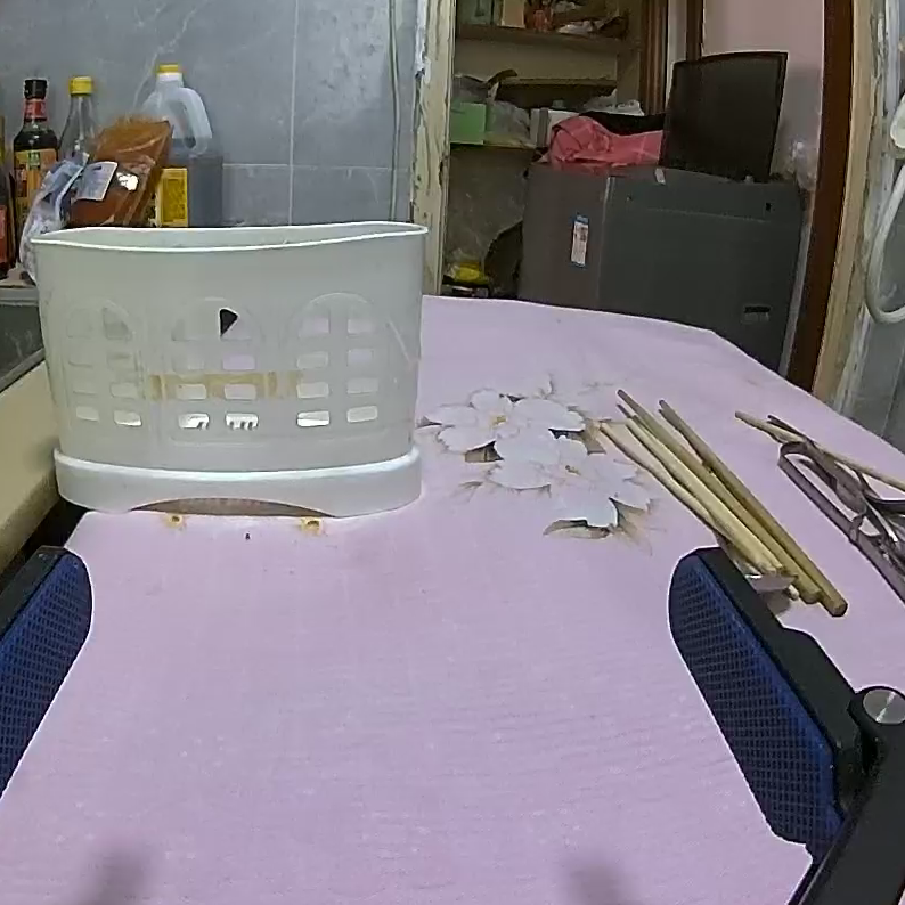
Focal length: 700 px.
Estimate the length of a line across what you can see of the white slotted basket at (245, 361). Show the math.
True span ≈ 17.6 cm
Edge pixels: (49, 375), (416, 368)
Span in pixels = √((416 - 49)² + (375 - 368)²) = 367 px
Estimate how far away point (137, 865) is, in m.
0.138
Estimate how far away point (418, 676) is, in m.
0.220
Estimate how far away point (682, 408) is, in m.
0.460
